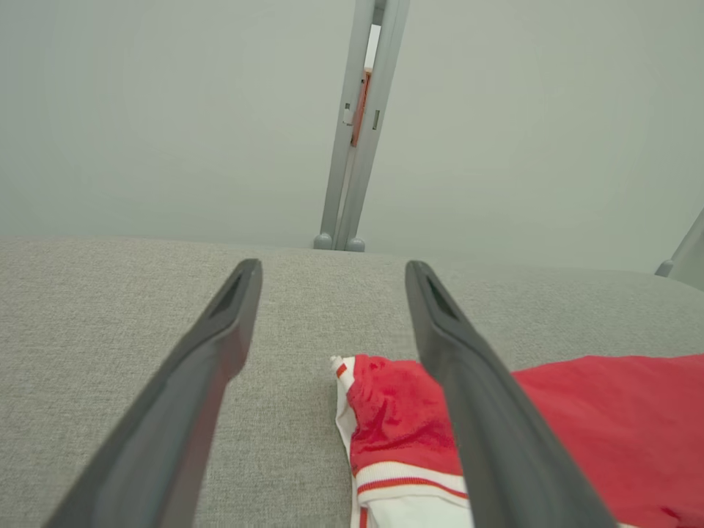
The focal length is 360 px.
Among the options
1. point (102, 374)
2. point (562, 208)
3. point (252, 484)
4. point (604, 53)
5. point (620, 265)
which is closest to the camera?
point (252, 484)

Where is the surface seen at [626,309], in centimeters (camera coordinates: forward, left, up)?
(44.5, -32.5, -5.3)

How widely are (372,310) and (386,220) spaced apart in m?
0.462

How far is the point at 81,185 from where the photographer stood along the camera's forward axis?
23.37 inches

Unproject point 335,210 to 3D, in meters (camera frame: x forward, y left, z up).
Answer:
(0.741, 0.035, 0.111)

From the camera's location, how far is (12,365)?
206 millimetres

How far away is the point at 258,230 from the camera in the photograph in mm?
723

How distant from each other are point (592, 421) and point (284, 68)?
611 millimetres

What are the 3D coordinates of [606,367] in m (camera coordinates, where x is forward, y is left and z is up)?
(0.290, -0.196, -0.080)

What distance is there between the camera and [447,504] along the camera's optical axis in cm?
18.4

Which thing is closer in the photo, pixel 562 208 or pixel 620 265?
pixel 562 208

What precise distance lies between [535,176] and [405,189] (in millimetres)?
296

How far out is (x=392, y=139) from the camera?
2.233 feet

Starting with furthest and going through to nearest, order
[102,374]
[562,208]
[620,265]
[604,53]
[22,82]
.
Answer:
[620,265]
[562,208]
[604,53]
[22,82]
[102,374]

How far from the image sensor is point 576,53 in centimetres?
67.7

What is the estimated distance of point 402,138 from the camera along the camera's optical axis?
683mm

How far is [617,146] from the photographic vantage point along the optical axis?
810 mm

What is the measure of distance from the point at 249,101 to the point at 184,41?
0.132m

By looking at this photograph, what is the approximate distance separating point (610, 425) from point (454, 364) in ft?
0.752

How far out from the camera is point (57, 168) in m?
0.569

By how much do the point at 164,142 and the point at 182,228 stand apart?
16.8 centimetres

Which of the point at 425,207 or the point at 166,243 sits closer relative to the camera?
the point at 166,243

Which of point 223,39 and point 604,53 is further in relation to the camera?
point 604,53
